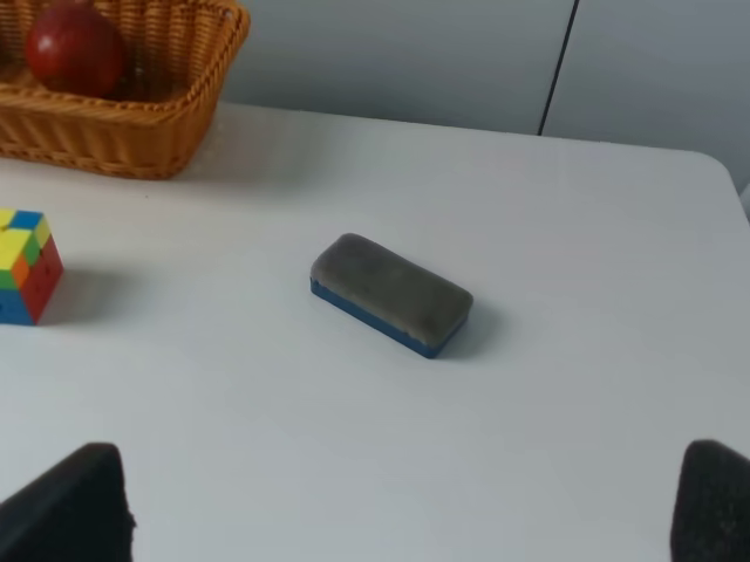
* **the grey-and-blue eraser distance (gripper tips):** 36.3 cm
